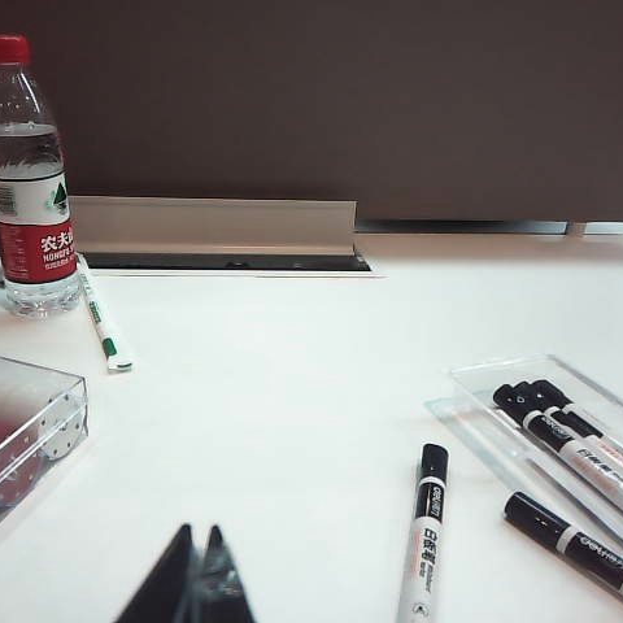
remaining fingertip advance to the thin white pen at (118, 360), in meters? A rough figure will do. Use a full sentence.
Ignoring sideways offset, the thin white pen at (118, 360) is ahead of the fingertips along the gripper's axis by 0.32 m.
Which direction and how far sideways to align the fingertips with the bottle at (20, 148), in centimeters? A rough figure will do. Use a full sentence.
The left-right offset of the bottle at (20, 148) with respect to the end effector is 18 cm left.
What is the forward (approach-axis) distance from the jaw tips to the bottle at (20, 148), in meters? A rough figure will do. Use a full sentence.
In the gripper's forward direction, the gap from the tips to the bottle at (20, 148) measures 0.41 m.
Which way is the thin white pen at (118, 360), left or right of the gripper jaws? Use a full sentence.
Relative to the end effector, the thin white pen at (118, 360) falls on the left.
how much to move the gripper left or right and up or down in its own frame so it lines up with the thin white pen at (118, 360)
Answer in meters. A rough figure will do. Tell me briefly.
Shift 0.10 m left and 0.18 m down.
